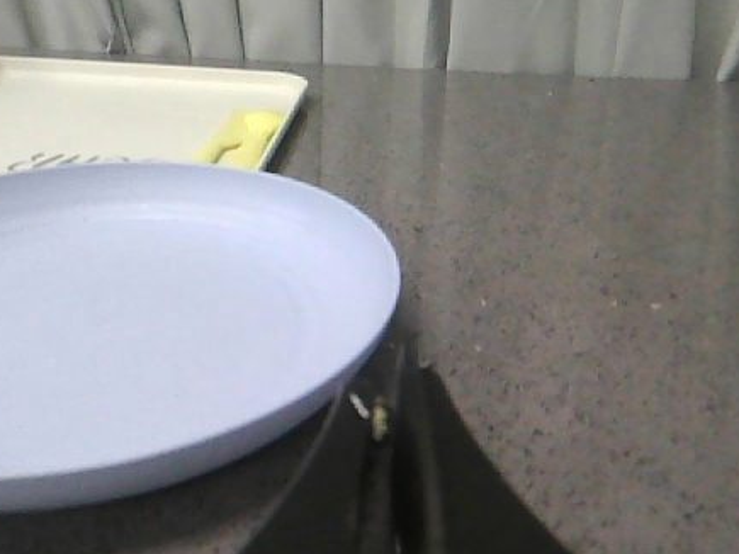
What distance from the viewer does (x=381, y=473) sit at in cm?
9.1

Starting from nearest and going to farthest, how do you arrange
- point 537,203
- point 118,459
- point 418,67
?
point 118,459, point 537,203, point 418,67

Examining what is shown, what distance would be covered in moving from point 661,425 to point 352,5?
0.534m

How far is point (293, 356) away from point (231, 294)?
0.182 feet

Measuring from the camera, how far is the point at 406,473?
0.299ft

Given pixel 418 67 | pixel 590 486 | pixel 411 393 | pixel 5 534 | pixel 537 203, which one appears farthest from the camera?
pixel 418 67

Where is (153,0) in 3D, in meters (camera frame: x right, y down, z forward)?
(-0.190, -0.243, 0.726)

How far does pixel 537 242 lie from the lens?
0.411 m

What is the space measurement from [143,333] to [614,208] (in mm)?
260

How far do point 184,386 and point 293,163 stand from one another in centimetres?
23.8

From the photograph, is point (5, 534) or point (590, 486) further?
point (590, 486)

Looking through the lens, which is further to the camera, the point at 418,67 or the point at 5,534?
the point at 418,67

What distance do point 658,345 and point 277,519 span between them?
10.83 inches

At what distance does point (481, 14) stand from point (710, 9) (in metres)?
0.191

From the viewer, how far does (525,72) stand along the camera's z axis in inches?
28.25

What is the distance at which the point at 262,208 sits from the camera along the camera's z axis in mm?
383

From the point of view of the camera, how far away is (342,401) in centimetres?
10.7

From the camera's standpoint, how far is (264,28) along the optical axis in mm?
738

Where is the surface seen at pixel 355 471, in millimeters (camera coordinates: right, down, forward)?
(-1, 20, 88)

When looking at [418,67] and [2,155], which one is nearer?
[2,155]

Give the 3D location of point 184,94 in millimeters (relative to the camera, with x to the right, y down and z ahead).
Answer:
(-139, -137, 621)

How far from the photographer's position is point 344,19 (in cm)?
72.6

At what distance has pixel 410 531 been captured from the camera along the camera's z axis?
0.088 metres
